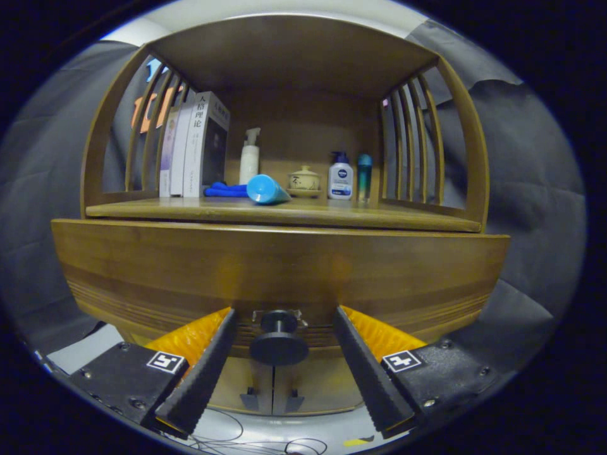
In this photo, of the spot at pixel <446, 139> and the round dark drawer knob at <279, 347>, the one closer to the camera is the round dark drawer knob at <279, 347>.
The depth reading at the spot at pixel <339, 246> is 140 millimetres.
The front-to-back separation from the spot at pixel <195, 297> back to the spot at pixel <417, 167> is 220 millimetres.
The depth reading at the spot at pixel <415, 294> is 157 millimetres.
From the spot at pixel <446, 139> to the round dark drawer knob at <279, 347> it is 859 millimetres.
